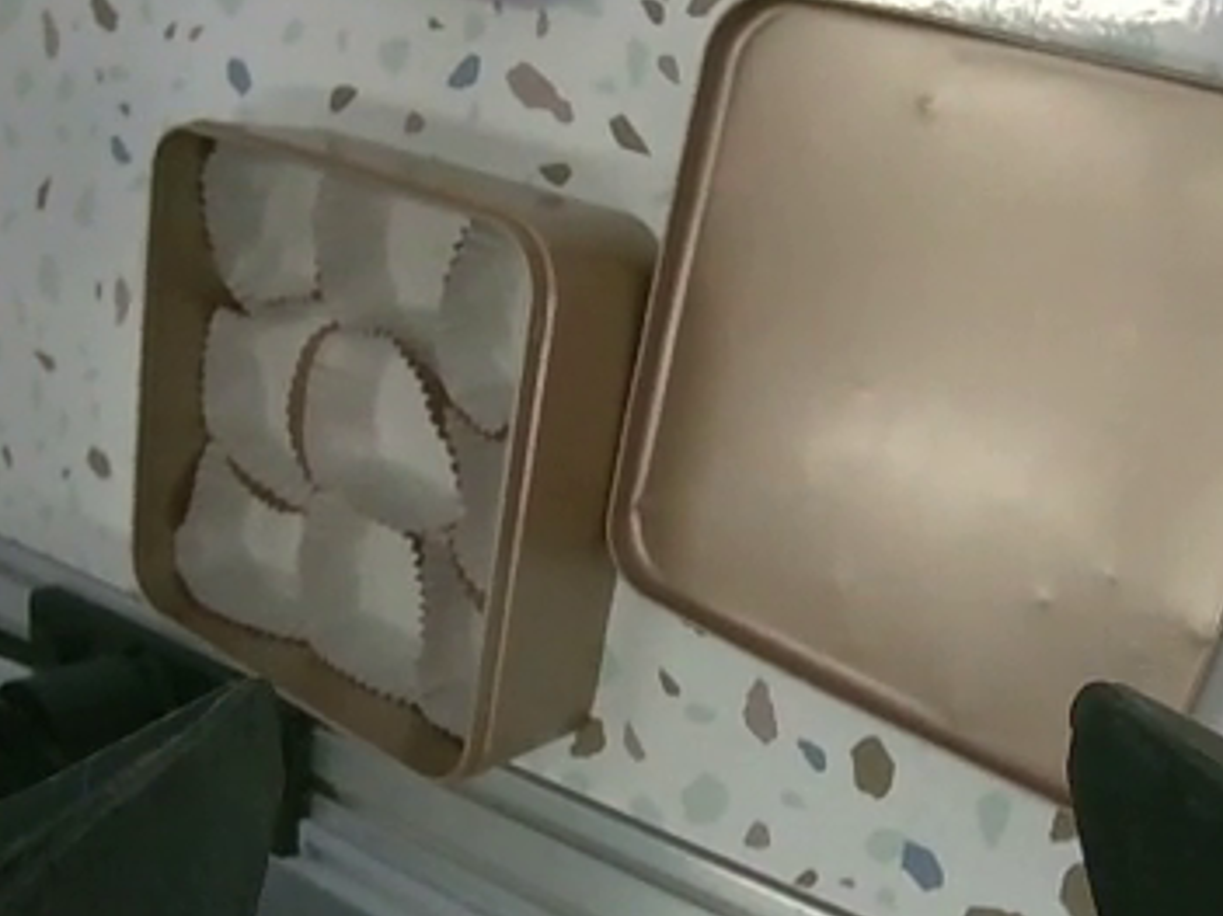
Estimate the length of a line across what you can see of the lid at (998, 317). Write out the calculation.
Physical span ≈ 18.4 cm
Edge pixels: (902, 723), (1061, 55)
Span in the image = sqrt((1061 - 902)^2 + (723 - 55)^2) = 687 px
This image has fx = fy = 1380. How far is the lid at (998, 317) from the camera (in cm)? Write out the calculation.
Distance from the camera = focal length * physical span / span in the image = 1380 * 18.4 / 687 = 37.0 cm
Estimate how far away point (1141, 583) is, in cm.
34.9
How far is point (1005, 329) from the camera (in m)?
0.36
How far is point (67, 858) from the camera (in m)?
0.10
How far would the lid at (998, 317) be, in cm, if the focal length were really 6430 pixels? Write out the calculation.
Distance from the camera = focal length * physical span / span in the image = 6430 * 18.4 / 687 = 172.2 cm
